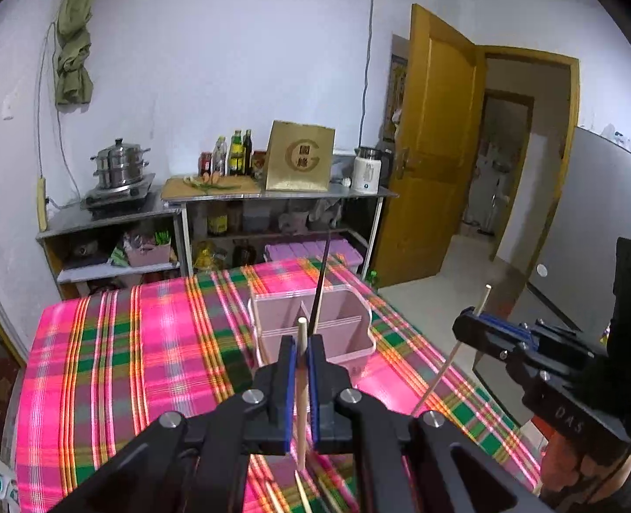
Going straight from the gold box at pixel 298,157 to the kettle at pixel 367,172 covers 0.4 m.
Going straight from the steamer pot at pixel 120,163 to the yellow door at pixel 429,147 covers 1.7 m.
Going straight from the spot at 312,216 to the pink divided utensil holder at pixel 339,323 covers 1.4 m.
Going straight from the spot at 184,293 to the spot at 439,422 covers 0.6 m.
